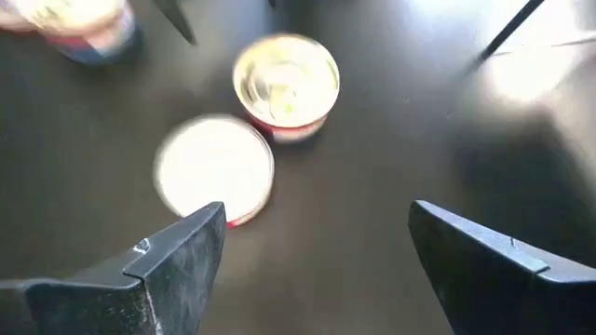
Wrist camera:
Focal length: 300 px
How wide do my fingers need to spread to hold the can seen at (286, 73)? I need it in m. 0.089 metres.
